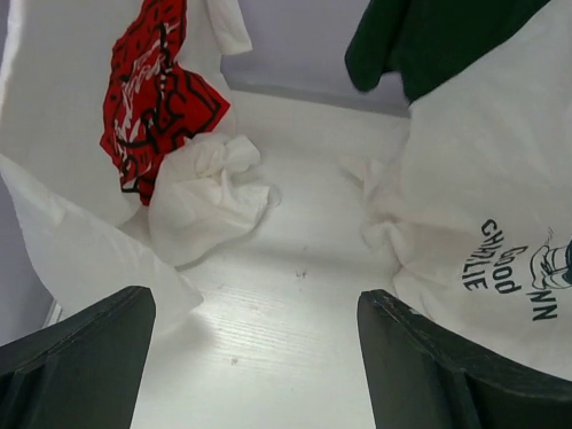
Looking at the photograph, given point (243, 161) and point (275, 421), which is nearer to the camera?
point (275, 421)

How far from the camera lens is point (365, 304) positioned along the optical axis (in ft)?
0.465

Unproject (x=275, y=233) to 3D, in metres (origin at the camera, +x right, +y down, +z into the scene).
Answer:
(-0.014, 0.026, 0.601)

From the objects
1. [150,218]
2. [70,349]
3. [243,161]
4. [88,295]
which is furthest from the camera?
[243,161]

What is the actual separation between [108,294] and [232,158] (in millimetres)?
265

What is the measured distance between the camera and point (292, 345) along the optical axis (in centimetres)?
53.3

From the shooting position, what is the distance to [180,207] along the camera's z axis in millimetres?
583

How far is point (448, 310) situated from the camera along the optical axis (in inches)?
20.84

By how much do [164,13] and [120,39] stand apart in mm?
110

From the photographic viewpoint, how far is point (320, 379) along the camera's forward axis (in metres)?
0.516

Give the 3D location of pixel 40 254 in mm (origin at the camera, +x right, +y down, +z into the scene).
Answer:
(-188, 30, 333)

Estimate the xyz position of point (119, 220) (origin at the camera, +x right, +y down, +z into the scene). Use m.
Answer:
(-0.189, 0.007, 0.502)

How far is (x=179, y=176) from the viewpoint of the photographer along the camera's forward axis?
591mm

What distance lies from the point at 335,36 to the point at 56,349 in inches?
24.85

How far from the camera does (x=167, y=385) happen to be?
50.1 centimetres

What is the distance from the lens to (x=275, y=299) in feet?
1.831

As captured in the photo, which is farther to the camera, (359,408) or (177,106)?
(177,106)

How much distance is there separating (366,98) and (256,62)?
181 mm

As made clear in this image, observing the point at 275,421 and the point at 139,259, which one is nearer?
the point at 139,259

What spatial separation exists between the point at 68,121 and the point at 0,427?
0.317 metres

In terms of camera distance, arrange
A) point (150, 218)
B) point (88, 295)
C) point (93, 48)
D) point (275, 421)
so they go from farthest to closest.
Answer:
point (150, 218) → point (275, 421) → point (88, 295) → point (93, 48)

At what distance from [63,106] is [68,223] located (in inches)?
3.49

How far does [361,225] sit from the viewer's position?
1.974 ft
